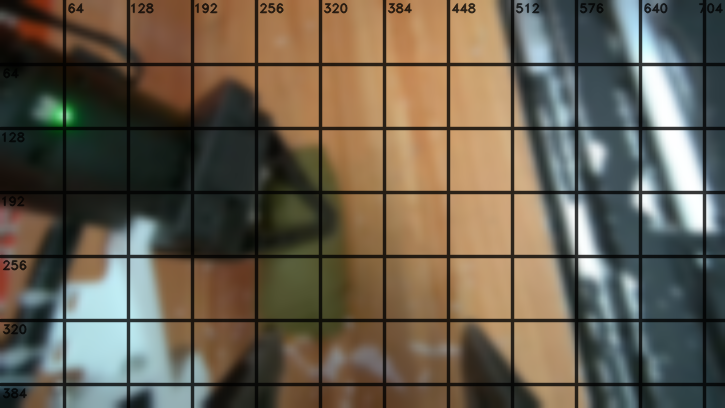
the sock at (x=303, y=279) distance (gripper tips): 3 inches.
